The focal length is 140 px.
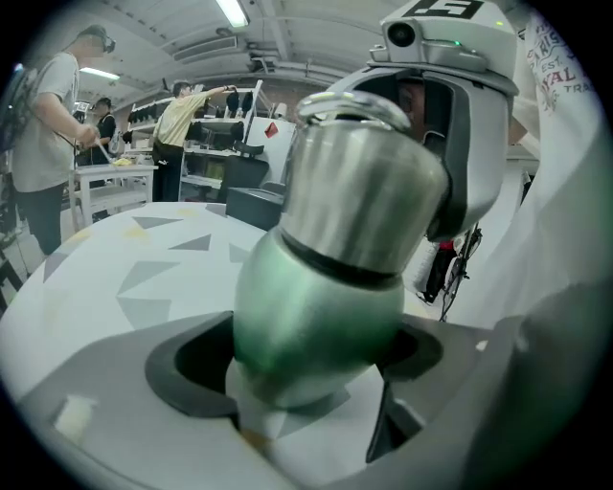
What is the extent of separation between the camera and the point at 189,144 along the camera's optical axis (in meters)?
1.53

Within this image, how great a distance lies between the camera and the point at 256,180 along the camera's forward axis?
147.3 cm

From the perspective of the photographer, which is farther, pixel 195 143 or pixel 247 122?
pixel 195 143

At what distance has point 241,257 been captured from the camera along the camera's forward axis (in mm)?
196

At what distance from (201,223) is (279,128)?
1.69 meters

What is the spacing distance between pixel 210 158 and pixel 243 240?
229.7 cm

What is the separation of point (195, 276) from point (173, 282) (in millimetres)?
25

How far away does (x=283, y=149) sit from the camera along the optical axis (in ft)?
4.85

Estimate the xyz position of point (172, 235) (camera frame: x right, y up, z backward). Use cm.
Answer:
(-20.6, 1.0, -18.5)

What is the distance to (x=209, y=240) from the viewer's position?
21.0cm

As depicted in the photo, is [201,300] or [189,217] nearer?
[201,300]

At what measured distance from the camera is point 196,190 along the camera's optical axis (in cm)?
180.4

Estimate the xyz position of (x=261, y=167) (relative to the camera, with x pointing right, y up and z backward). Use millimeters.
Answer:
(-443, 836, -1463)

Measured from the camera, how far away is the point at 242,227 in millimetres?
299

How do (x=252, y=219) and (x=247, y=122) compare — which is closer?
(x=252, y=219)

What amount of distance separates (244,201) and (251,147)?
147.0cm

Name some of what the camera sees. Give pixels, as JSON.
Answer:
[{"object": "steel lid", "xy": [360, 190]}]

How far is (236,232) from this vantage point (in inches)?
10.54
